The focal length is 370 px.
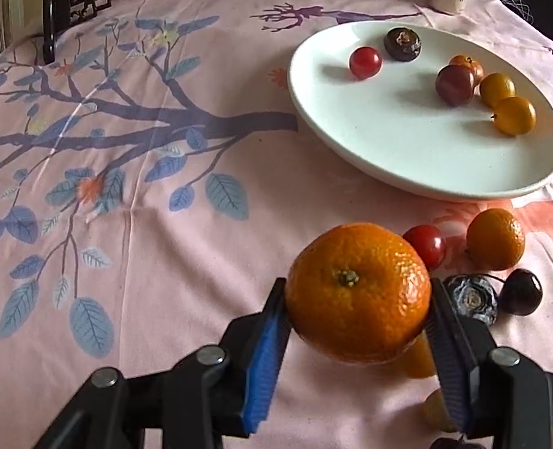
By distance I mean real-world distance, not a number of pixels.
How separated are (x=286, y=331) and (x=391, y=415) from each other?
0.10 m

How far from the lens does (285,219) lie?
0.792 feet

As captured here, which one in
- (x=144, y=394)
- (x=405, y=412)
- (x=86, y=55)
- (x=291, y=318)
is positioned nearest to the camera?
(x=144, y=394)

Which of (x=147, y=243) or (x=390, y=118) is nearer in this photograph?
(x=147, y=243)

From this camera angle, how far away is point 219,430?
0.236ft

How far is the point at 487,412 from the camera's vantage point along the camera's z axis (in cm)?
6.1

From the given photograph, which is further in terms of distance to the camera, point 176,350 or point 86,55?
point 86,55

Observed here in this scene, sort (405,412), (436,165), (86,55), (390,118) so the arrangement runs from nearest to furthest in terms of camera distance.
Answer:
(405,412) → (436,165) → (390,118) → (86,55)

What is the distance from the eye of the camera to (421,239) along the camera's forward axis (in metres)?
0.20

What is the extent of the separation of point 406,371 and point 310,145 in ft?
0.59

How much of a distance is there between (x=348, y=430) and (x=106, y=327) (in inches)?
5.70

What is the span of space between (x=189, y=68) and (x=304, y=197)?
7.91 inches

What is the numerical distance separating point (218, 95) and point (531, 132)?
293 mm

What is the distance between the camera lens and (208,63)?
1.145ft

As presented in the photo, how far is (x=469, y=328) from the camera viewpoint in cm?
8.5

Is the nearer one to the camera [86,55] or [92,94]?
[92,94]

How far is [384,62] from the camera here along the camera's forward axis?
344 millimetres

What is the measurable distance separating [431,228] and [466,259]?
0.04 meters

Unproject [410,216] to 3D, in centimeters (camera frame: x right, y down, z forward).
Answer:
(9.1, -0.5, 23.9)

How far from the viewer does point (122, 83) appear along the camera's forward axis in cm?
34.2

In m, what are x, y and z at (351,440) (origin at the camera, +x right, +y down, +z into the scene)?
(0.031, 0.109, 0.160)

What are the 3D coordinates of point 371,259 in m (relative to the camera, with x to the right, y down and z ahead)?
(0.026, 0.010, 0.101)

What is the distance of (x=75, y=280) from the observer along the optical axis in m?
0.21
